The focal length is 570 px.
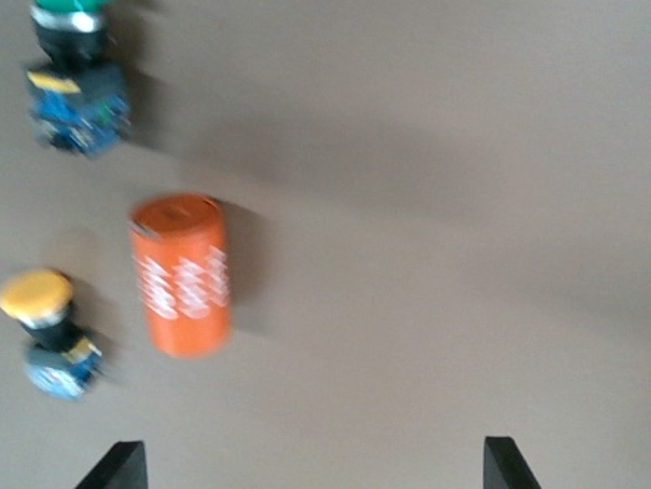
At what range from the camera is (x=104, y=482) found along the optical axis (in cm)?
13.0

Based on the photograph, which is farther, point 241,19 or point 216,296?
point 216,296

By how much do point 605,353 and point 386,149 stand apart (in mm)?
158

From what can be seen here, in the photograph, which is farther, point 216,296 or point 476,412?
point 476,412

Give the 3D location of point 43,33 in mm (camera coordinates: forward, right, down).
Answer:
(253, -123, -92)

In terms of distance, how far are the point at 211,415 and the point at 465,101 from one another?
281mm

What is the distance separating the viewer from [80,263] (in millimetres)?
365

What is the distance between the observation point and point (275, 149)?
285 millimetres

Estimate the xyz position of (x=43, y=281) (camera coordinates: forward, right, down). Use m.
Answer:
(0.369, -0.178, 0.023)

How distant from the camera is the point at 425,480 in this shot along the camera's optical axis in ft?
1.250

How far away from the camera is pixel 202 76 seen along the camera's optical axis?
0.275m

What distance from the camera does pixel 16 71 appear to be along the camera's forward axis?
0.304m

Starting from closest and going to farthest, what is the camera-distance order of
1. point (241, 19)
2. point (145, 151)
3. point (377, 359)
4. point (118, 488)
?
point (118, 488)
point (241, 19)
point (145, 151)
point (377, 359)

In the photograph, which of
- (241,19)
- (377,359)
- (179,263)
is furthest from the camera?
(377,359)

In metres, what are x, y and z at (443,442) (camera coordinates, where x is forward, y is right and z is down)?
(0.357, 0.074, 0.124)

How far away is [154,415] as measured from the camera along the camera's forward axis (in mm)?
425

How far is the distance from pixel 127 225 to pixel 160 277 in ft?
0.208

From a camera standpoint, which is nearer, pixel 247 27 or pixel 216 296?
pixel 247 27

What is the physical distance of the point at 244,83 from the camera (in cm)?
27.1

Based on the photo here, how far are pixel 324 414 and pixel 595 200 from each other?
0.217 meters

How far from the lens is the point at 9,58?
0.300 m

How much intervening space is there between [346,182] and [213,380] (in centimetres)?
18.1
